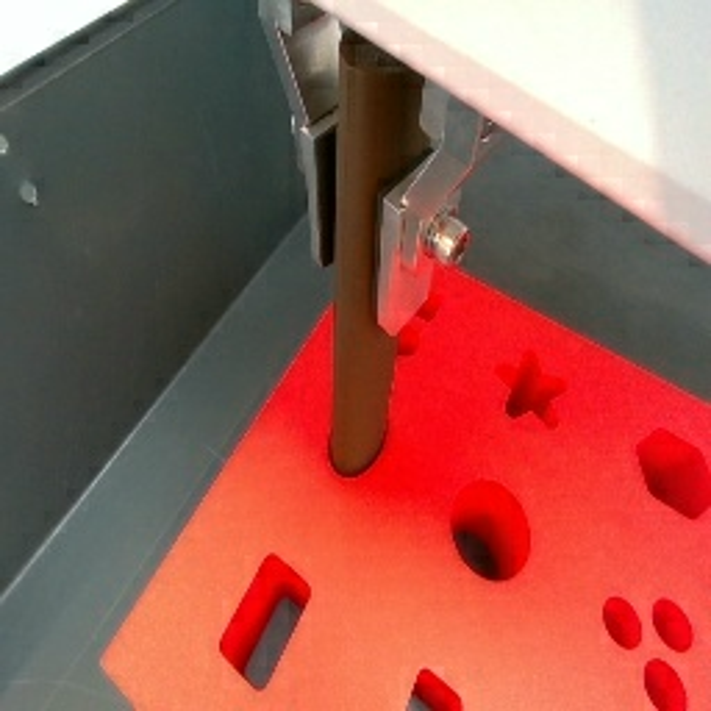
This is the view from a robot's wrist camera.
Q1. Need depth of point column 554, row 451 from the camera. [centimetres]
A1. approximately 21.1cm

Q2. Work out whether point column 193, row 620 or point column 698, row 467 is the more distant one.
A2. point column 698, row 467

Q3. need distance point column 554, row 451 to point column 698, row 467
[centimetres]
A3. approximately 7.2cm

